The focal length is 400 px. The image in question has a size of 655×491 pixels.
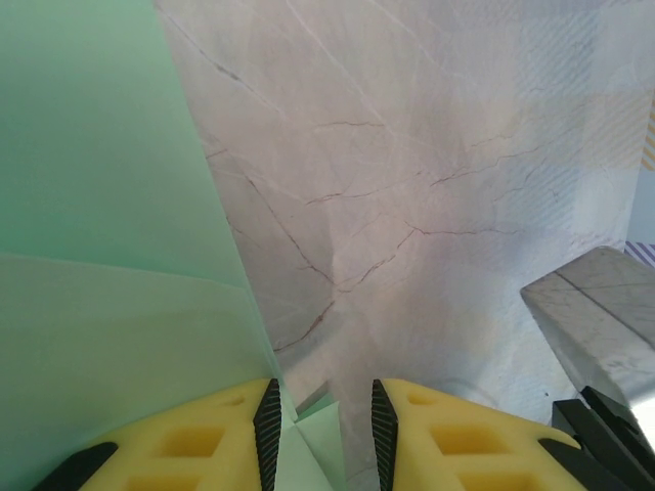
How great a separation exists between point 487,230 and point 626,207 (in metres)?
0.323

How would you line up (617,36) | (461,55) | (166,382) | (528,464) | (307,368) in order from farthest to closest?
(617,36) > (461,55) > (307,368) > (166,382) > (528,464)

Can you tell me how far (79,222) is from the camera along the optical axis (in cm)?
6.1

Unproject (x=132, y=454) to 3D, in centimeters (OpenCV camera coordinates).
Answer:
(-2.8, 3.1, 5.9)

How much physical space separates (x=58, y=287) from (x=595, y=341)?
9.3 centimetres

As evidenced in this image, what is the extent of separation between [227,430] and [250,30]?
0.072 m

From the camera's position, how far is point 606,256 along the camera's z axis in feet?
0.299

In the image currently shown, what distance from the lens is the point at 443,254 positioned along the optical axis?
144 millimetres

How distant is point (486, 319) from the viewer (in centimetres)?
18.6

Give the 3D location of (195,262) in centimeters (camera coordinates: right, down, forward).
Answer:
(-2.4, 0.3, 7.6)

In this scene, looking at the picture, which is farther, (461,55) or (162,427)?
(461,55)

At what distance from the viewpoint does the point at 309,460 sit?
10.9 centimetres

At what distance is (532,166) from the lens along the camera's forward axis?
0.190m

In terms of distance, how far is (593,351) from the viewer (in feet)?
0.240

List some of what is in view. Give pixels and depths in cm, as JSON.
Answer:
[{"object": "paper plane", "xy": [102, 255], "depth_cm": 6.4}, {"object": "table", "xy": [408, 153], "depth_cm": 11.7}]

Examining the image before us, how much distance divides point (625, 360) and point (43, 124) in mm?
99

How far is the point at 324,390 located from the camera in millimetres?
111

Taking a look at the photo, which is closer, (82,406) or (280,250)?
(82,406)
